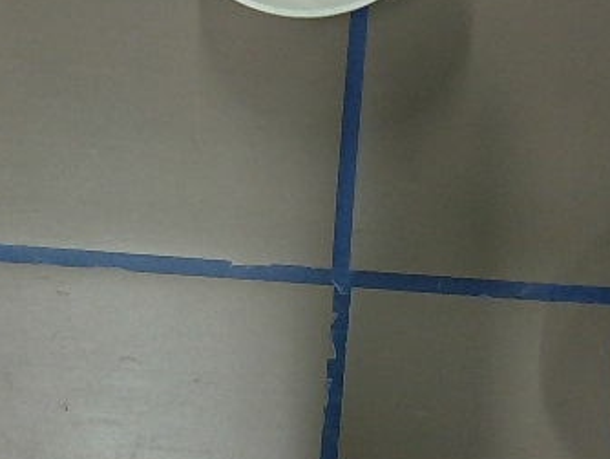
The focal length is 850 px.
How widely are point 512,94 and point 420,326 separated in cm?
14.1

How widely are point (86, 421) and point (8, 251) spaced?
0.352ft

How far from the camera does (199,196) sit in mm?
481

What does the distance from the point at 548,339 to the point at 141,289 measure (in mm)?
234

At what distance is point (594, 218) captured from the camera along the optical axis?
0.486 metres

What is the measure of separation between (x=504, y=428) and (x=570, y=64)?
210 millimetres

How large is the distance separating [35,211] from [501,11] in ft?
0.942

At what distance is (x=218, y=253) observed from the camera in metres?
0.482

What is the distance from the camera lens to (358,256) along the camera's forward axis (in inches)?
19.05

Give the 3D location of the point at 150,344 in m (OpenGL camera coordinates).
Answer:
(-0.089, -0.066, -0.484)

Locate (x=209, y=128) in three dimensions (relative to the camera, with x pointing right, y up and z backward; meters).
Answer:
(-0.055, 0.057, -0.480)

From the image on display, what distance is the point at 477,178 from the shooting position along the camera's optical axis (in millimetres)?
484

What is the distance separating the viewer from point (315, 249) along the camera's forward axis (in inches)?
19.03

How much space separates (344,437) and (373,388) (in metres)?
0.033

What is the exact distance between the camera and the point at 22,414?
48.3cm

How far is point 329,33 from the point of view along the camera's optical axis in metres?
0.479

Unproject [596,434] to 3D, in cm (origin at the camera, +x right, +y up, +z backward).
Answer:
(16.7, -11.7, -49.1)

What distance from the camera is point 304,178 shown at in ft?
1.581
